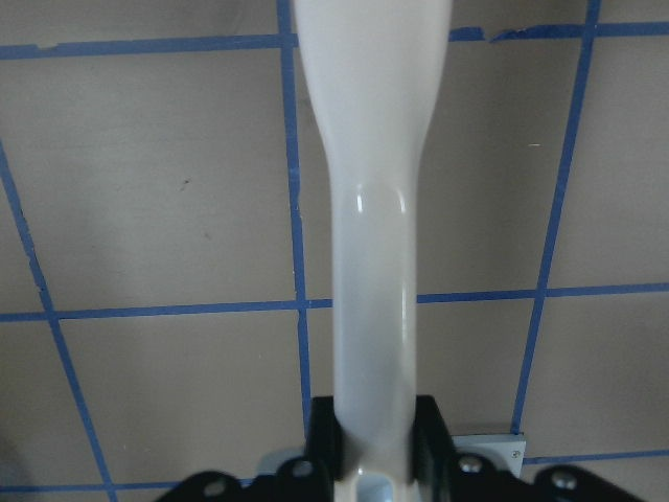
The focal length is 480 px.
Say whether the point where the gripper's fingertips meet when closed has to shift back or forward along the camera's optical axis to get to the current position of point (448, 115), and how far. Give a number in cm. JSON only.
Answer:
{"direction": "forward", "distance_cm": 24.4}

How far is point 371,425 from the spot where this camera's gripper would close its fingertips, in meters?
0.026

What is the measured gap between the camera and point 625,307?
0.495 meters

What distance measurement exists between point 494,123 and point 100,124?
0.327 m

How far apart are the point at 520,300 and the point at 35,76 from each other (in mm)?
473

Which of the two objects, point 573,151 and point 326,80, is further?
point 573,151

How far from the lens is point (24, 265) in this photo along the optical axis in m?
0.450

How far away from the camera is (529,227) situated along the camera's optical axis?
17.77 inches

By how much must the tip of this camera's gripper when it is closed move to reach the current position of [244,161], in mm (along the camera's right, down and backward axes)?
(-94, -134, -254)

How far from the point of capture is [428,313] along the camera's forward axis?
489 mm

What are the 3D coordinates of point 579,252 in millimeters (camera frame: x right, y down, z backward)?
(230, 5, -465)

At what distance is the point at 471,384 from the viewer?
0.531 m

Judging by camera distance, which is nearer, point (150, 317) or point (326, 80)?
point (326, 80)

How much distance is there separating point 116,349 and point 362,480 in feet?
1.413

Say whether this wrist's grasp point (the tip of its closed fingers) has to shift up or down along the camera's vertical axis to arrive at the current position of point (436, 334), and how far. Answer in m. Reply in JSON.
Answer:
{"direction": "down", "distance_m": 0.029}

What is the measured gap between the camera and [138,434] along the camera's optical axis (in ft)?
1.796

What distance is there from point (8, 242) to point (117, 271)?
0.098 m

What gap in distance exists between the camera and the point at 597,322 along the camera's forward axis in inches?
19.74

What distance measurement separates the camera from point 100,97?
386mm

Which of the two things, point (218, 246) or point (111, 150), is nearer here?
point (111, 150)

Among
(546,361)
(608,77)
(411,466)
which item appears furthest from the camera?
(546,361)

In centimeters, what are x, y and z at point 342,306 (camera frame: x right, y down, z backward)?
(0.0, 1.6, -13.3)

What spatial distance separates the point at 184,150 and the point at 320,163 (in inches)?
4.53

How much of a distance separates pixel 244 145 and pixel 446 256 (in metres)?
0.213

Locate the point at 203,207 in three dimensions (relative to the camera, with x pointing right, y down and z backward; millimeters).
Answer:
(-123, -36, -431)

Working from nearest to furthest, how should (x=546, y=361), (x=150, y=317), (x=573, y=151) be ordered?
(x=573, y=151), (x=150, y=317), (x=546, y=361)

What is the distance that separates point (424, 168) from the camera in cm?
42.3
